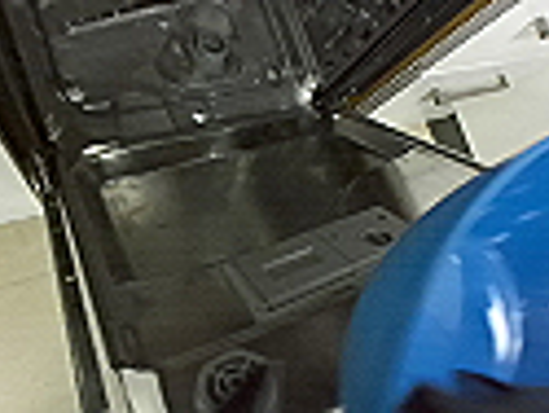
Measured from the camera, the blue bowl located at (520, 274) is 0.208 m away.
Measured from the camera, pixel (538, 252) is 0.204 m away.
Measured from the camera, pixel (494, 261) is 0.206 m away.
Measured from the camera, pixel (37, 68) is 0.654 m away.
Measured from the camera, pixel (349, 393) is 0.156 m away.
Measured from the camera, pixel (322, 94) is 0.852 m away.
